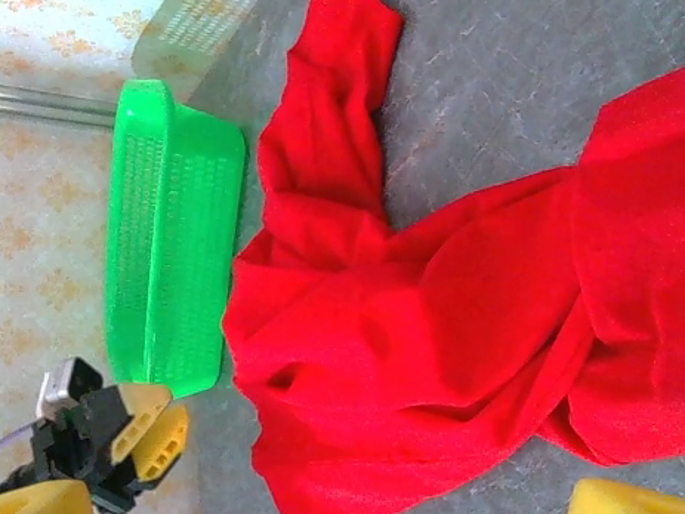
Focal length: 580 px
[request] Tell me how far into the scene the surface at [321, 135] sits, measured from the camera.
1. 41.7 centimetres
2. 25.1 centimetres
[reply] 1
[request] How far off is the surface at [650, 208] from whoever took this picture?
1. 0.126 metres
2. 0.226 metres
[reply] 2
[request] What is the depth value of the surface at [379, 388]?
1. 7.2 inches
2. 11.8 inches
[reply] 2
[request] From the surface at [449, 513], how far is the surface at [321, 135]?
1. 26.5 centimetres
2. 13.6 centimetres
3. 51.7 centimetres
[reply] 1
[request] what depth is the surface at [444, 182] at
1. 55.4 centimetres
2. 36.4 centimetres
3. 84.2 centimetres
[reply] 2
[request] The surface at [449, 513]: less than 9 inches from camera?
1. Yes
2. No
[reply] 2
